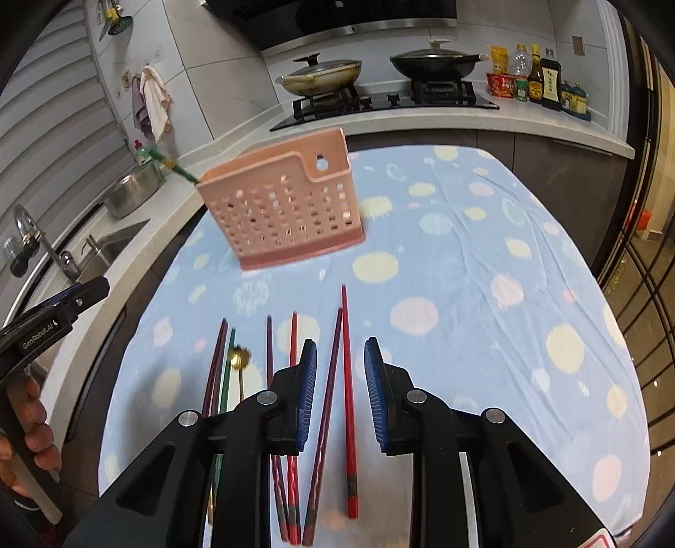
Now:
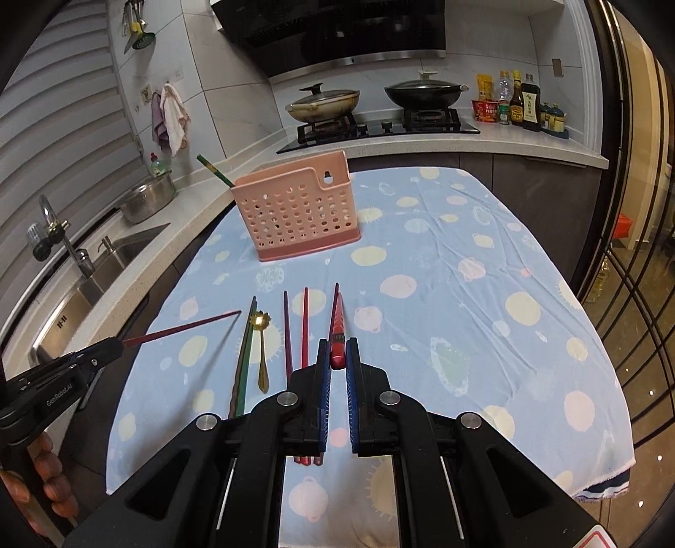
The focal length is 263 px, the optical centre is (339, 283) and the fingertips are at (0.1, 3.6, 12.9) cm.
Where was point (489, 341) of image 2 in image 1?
[525, 399]
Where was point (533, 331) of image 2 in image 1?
[575, 380]
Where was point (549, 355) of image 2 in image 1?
[589, 413]
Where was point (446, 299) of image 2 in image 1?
[477, 337]
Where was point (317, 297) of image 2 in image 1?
[307, 328]
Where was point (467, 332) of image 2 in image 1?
[500, 388]
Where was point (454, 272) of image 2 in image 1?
[485, 296]
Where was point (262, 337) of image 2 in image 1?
[241, 379]
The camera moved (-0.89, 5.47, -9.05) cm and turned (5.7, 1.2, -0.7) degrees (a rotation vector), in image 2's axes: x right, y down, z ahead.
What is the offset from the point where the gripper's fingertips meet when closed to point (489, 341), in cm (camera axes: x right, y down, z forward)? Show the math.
Same point in image 1: (525, 399)
Lens distortion: too large to triangulate
Depth ≈ 25.0 cm
Right of the camera ≈ 16.6 cm
Down from the camera ≈ 6.4 cm
Offset = (right, down, depth) - fingertips = (16.6, 6.4, 25.0) - (0.1, 3.6, 12.9) = (16.5, 2.8, 12.1) cm
Is that point where the fingertips would close? no
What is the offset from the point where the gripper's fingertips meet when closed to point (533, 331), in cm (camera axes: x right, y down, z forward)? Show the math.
Same point in image 1: (575, 380)
Lens distortion: too large to triangulate
Depth ≈ 24.2 cm
Right of the camera ≈ 22.9 cm
Down from the camera ≈ 5.6 cm
Offset = (right, down, depth) - fingertips = (22.9, 5.6, 24.2) - (0.1, 3.6, 12.9) = (22.8, 2.0, 11.3) cm
Is that point where the fingertips would close? no
